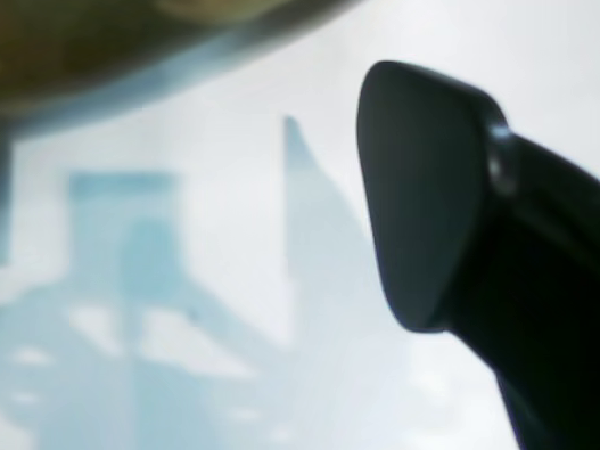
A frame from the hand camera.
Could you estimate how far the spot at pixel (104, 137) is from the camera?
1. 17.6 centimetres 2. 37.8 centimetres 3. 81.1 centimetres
1

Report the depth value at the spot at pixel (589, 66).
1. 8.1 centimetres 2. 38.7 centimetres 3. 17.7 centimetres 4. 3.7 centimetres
3

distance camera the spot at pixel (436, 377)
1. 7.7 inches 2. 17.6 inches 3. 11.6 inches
1

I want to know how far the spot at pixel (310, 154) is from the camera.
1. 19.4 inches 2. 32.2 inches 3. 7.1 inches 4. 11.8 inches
3

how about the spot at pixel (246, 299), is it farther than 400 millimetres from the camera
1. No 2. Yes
1

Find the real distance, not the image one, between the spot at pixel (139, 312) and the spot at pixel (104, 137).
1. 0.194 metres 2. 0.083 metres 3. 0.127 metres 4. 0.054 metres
4

